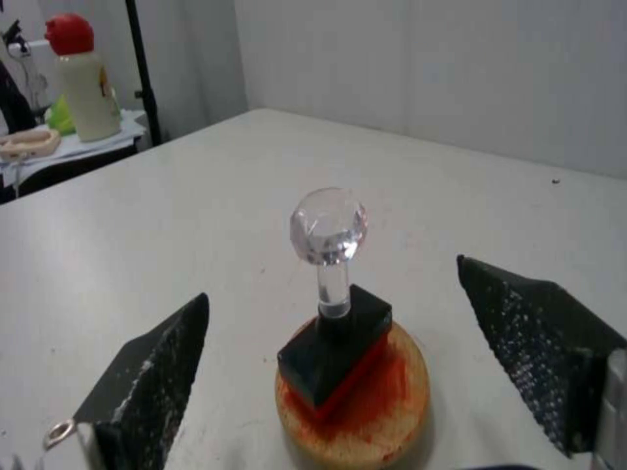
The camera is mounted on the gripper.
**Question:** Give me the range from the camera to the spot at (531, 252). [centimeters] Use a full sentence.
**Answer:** Measured from the camera, the spot at (531, 252) is 23.5 centimeters away.

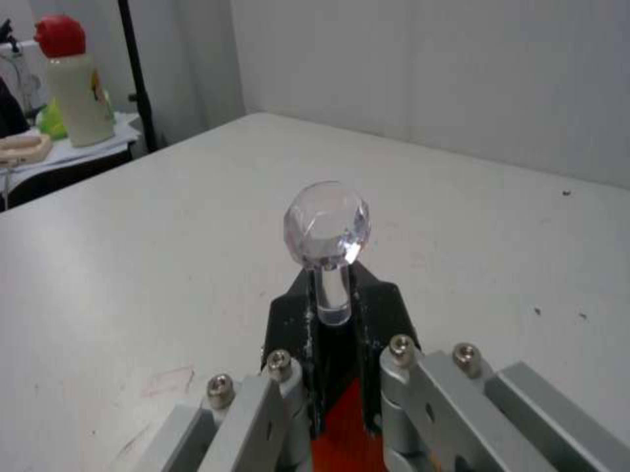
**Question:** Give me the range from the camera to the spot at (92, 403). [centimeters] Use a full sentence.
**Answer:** Measured from the camera, the spot at (92, 403) is 18.4 centimeters away.

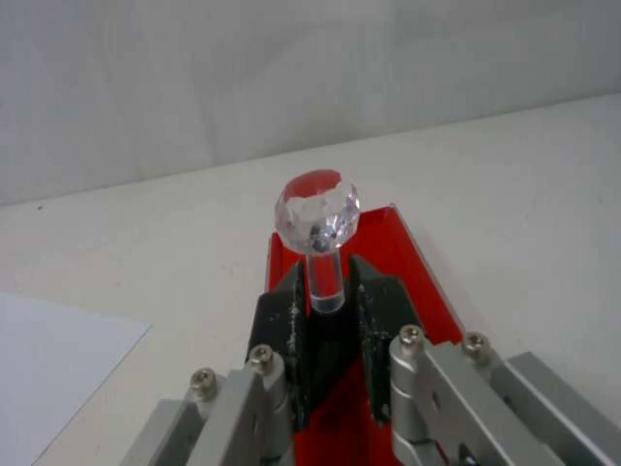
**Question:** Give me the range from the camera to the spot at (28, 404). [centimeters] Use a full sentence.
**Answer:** Measured from the camera, the spot at (28, 404) is 18.0 centimeters away.

